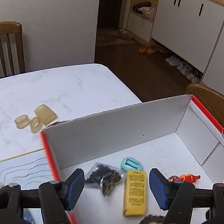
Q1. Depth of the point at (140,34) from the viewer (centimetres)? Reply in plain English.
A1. In this image, the depth of the point at (140,34) is roughly 266.7 centimetres.

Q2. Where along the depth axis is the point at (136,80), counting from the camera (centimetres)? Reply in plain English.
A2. The distance between the lens and the point at (136,80) is 195.4 centimetres.

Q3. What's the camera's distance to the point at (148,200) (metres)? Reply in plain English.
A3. The camera sees the point at (148,200) at a depth of 0.286 metres.

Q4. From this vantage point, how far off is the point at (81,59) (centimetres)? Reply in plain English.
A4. The point at (81,59) has a depth from the camera of 136.5 centimetres.

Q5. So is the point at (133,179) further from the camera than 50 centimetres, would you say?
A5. No

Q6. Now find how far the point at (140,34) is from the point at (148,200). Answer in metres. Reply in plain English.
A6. Measured in 3D, the distance from the point at (148,200) to the point at (140,34) is 2.743 metres.

